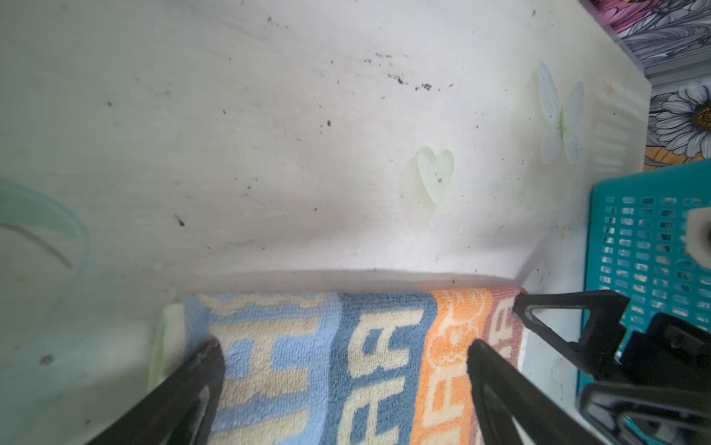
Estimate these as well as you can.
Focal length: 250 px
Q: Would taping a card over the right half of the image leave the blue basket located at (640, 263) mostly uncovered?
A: no
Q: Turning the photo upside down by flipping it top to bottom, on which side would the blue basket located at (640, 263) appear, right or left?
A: right
